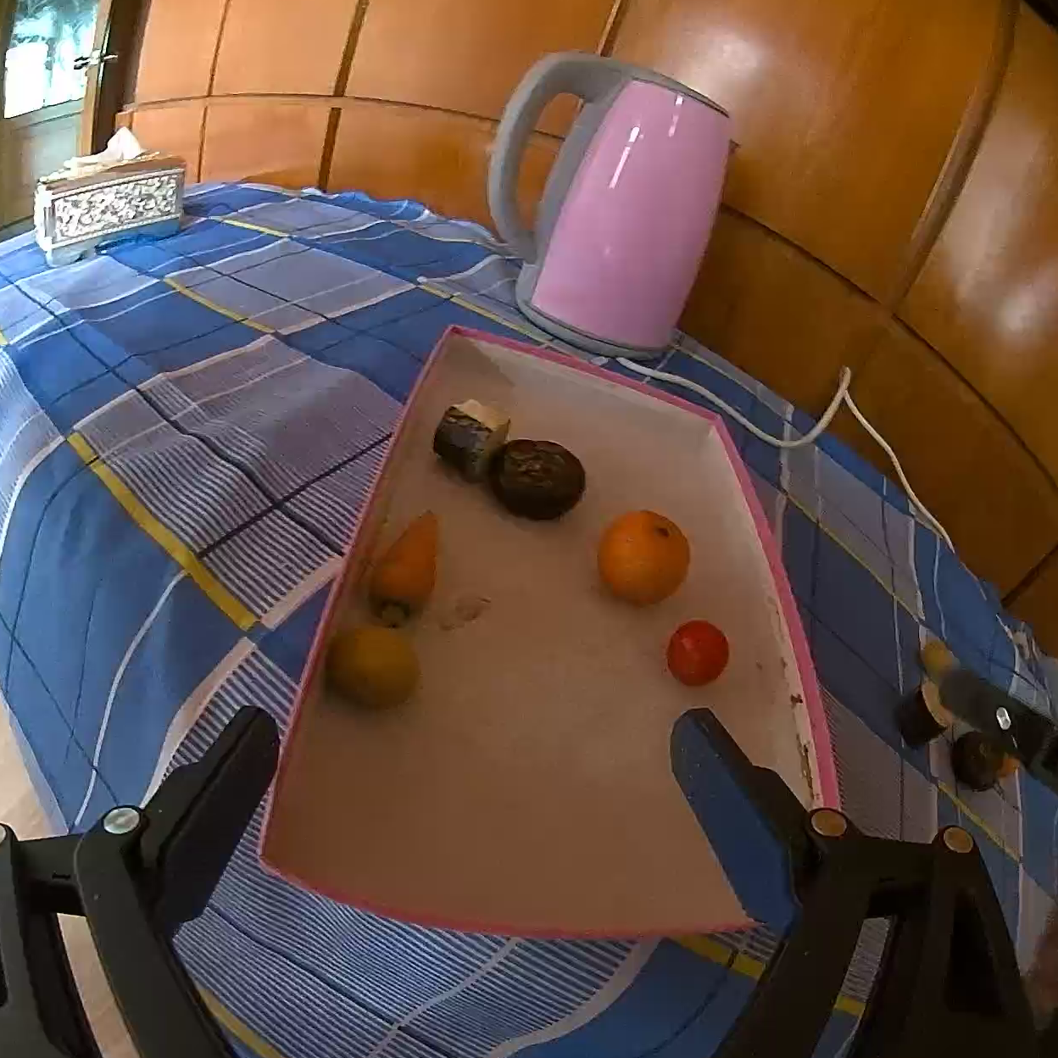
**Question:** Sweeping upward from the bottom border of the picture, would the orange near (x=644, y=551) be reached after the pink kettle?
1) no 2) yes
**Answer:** 1

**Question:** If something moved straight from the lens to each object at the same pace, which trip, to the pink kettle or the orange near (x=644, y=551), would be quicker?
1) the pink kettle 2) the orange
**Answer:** 2

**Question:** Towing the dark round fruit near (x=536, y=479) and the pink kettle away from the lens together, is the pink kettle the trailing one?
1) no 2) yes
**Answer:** 1

